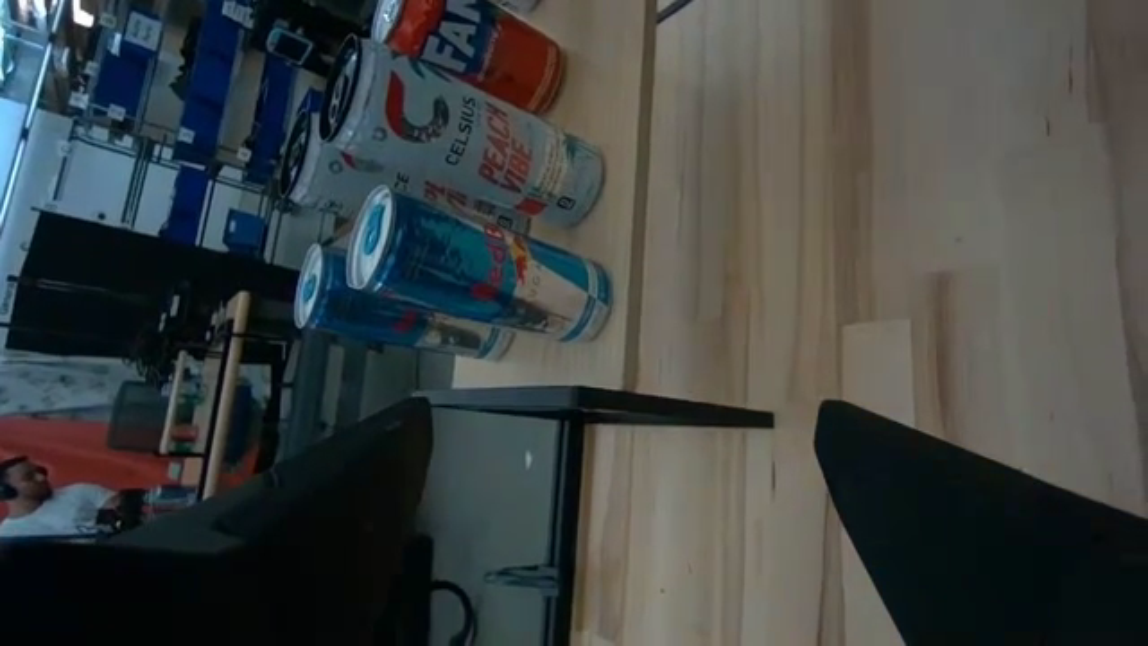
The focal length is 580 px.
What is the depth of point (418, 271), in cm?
26.1
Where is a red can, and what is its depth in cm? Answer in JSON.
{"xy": [460, 34], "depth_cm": 36.6}
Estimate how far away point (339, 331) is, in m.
0.34
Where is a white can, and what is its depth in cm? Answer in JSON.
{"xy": [404, 117], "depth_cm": 27.5}
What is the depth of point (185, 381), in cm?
267.9
